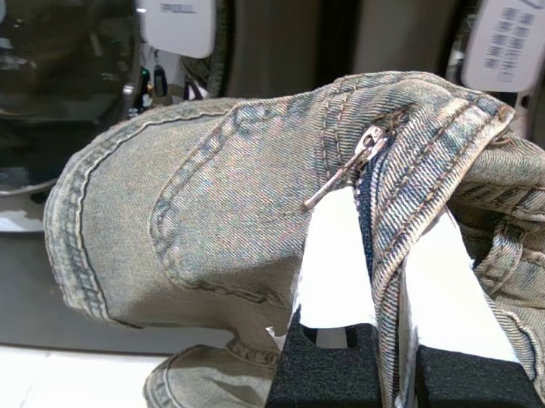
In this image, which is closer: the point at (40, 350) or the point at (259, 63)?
point at (259, 63)
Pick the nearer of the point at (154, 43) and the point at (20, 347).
point at (154, 43)
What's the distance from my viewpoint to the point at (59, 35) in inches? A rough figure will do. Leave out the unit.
16
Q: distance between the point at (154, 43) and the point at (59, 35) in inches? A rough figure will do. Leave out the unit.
3
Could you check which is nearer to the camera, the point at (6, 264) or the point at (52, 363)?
point at (6, 264)
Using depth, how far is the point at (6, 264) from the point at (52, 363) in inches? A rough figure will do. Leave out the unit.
9
